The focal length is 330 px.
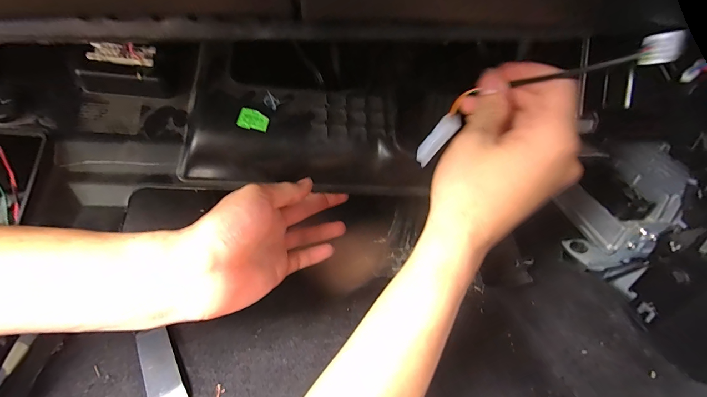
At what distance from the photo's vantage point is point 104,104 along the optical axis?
28.3 centimetres

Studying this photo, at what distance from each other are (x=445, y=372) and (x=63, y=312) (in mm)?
308

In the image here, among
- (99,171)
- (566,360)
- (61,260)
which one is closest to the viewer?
(61,260)

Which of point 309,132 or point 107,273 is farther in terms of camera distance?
point 309,132

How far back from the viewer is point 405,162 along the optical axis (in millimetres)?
306

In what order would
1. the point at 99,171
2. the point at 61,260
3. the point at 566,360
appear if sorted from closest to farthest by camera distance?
the point at 61,260 → the point at 99,171 → the point at 566,360

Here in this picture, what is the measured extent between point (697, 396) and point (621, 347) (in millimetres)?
47

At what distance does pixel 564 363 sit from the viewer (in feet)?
1.009

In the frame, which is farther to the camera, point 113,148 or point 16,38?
point 113,148

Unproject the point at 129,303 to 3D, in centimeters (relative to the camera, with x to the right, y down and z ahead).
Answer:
(-12.6, 5.9, 18.4)

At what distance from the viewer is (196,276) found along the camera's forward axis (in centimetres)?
19.3

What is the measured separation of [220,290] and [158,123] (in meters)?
0.175

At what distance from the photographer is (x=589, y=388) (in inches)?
11.50

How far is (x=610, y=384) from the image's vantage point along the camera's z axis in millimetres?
277

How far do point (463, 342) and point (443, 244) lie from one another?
0.205 metres

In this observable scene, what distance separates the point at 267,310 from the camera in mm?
376

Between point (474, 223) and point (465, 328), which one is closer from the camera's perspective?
point (474, 223)

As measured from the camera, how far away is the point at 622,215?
0.292 meters

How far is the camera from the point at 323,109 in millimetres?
289

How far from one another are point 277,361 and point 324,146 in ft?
0.727

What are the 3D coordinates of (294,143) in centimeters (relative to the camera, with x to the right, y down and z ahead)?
(-5.1, -4.7, 28.3)

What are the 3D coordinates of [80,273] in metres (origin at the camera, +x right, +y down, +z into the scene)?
(-0.149, 0.041, 0.178)

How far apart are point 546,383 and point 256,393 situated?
27.8 centimetres
